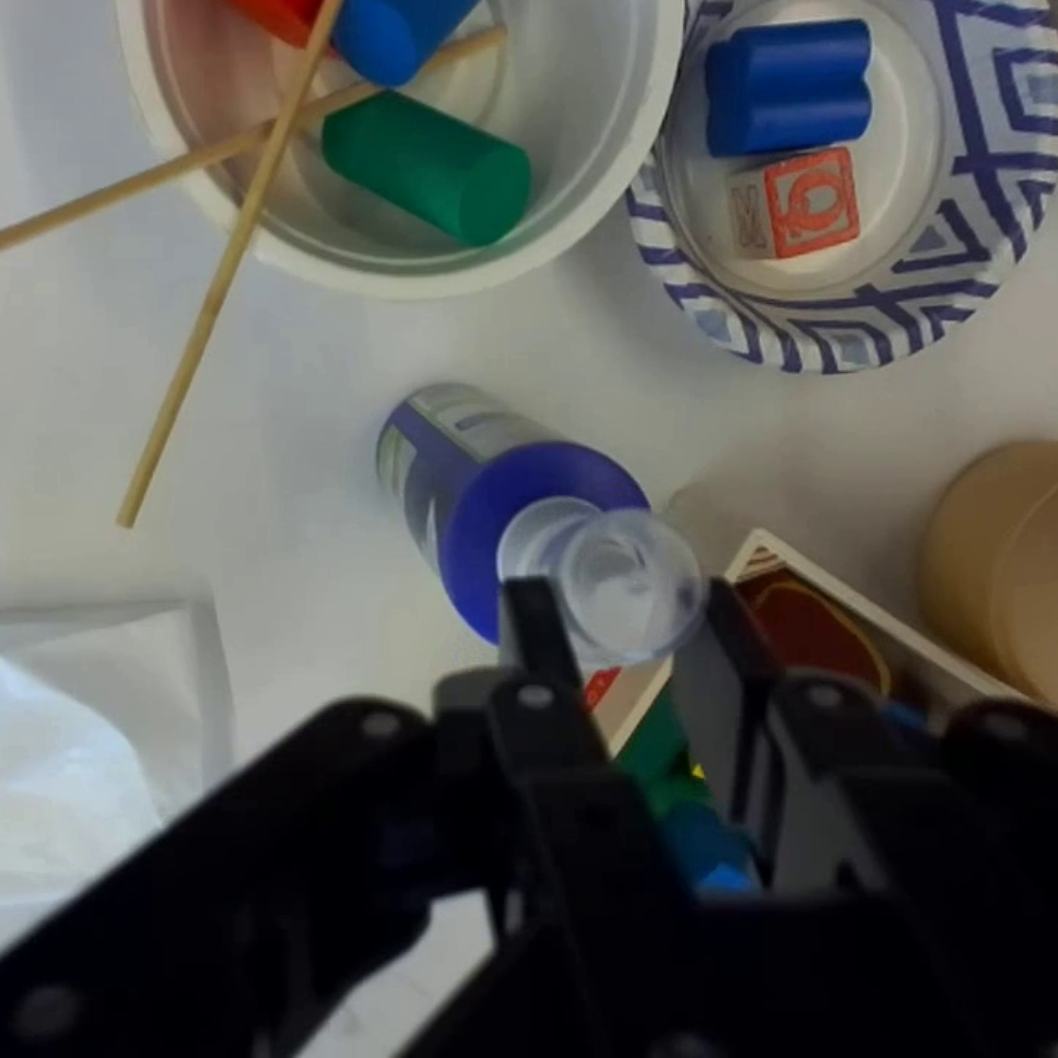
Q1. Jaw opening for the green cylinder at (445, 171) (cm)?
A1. ~2.8 cm

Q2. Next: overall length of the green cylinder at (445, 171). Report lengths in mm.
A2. ~66 mm

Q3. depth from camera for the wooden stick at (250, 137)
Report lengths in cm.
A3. ~29.8 cm

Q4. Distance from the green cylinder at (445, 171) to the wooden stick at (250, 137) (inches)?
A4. ~2.2 in

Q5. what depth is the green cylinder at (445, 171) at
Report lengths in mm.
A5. ~303 mm

